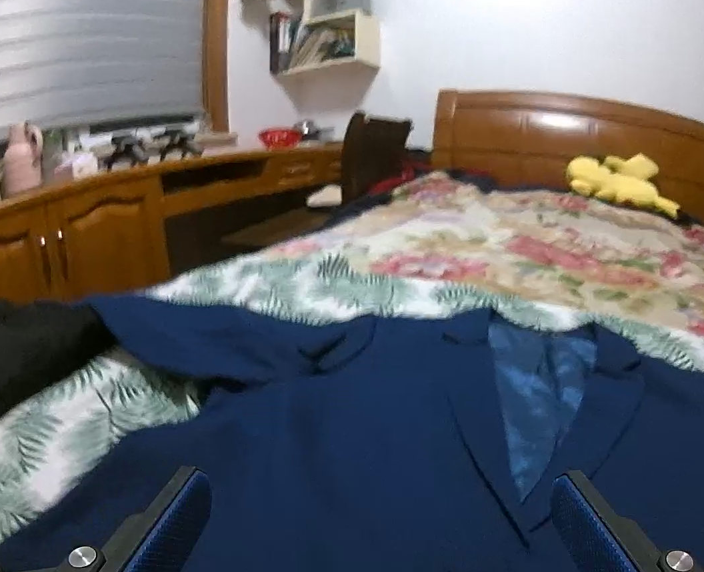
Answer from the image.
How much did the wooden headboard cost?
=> Can't tell from the photo.
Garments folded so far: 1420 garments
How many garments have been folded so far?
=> 1420 garments
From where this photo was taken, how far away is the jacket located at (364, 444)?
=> Approx. 10.2 inches
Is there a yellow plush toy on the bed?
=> Yes, there is.
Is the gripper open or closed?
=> The gripper is open.
